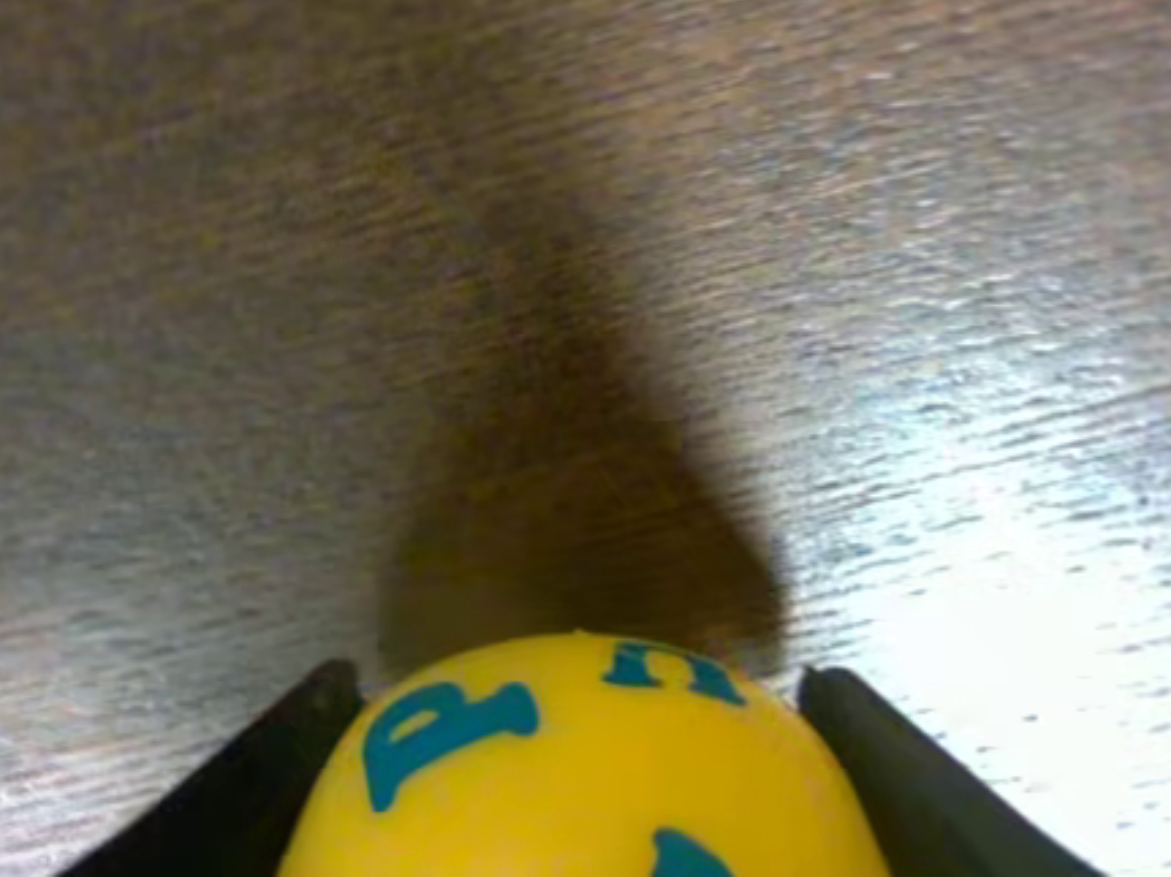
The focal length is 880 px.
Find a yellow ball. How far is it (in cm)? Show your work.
Location: (574, 753)
Edges: (335, 754), (830, 754)
Size in the image = 830 - 335 = 495 px
Actual size ≈ 4.3 cm
Depth = focal length · actual size / size in the image = 880 · 4.3 / 495 = 7.6 cm
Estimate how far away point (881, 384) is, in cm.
9.1
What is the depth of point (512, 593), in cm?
9.9
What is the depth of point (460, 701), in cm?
7.7
